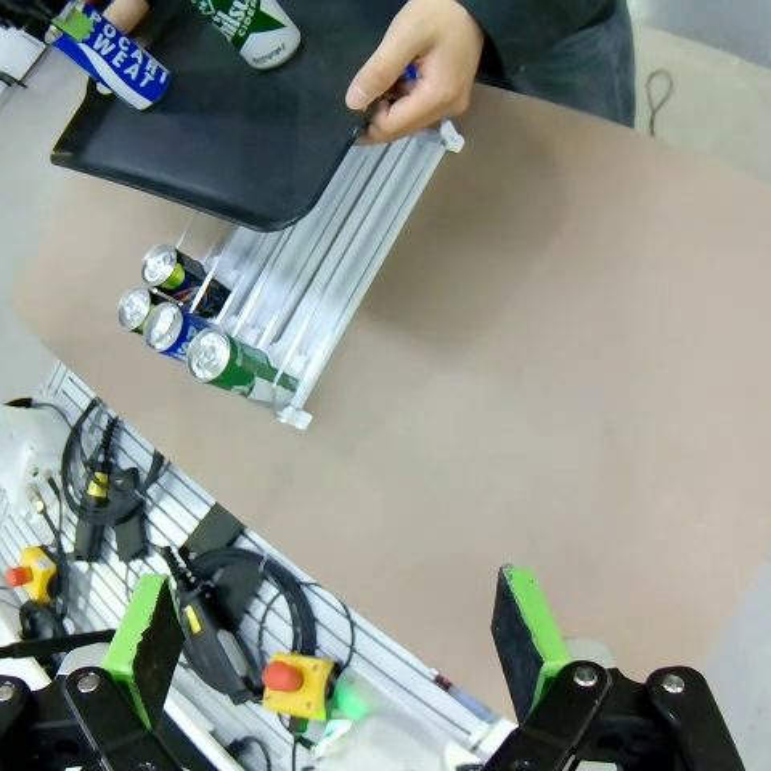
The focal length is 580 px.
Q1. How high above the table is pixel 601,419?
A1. Its height is 0 millimeters.

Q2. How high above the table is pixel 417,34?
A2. Its height is 257 millimeters.

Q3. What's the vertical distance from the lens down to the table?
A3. The camera is at 550 millimeters.

